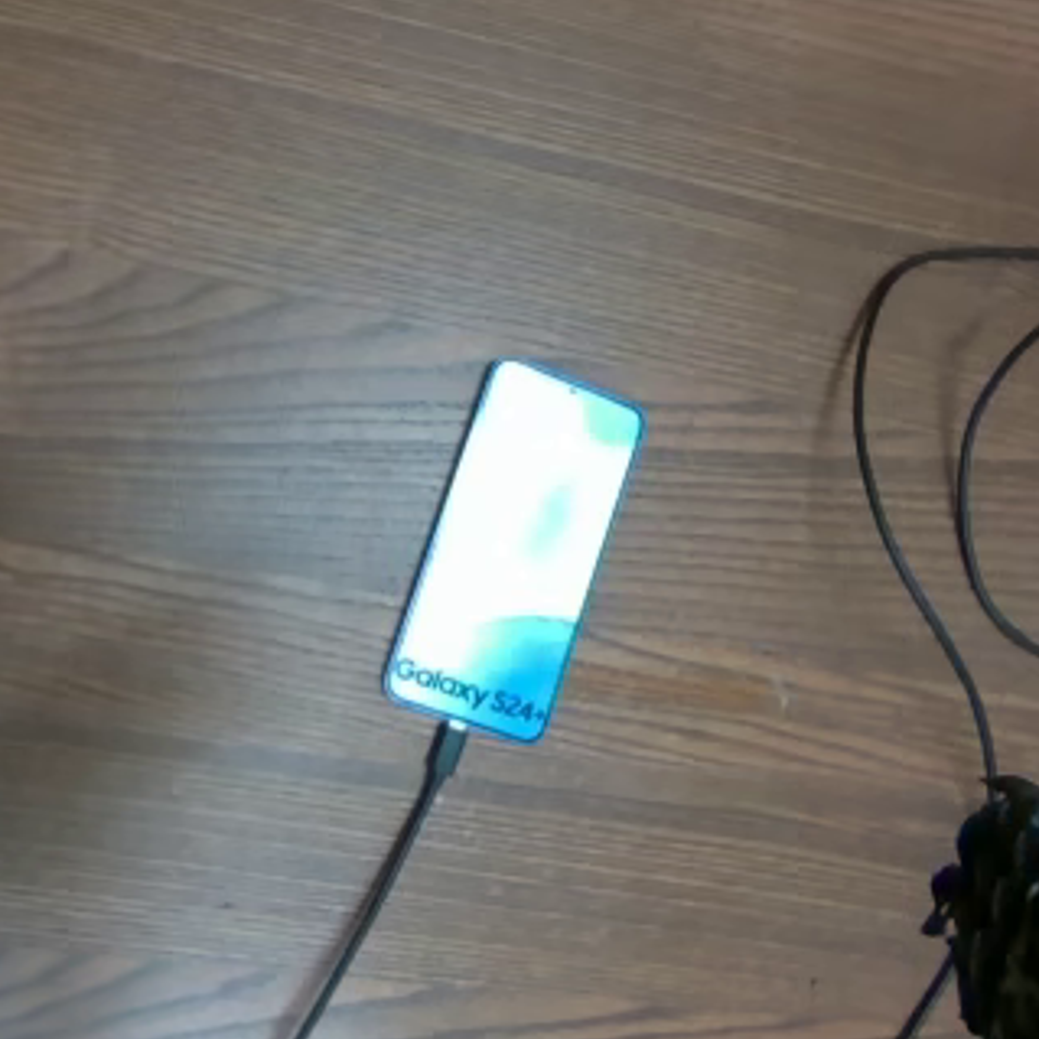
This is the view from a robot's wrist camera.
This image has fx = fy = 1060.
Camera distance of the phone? Close to 464 millimetres.
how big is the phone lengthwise I make the phone about 156 millimetres.
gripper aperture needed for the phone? Probably around 76 millimetres.
